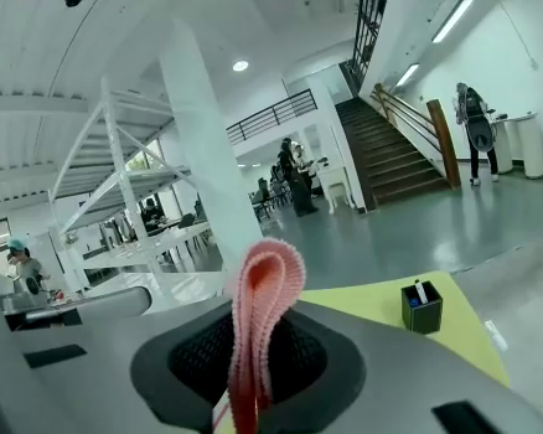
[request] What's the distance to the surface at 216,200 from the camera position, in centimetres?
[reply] 113.5 centimeters
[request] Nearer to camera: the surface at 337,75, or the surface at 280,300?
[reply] the surface at 280,300
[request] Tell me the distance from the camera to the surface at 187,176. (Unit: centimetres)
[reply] 117.1 centimeters
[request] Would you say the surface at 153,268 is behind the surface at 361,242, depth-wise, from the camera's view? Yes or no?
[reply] no
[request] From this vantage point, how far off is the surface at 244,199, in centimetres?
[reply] 124.8 centimeters
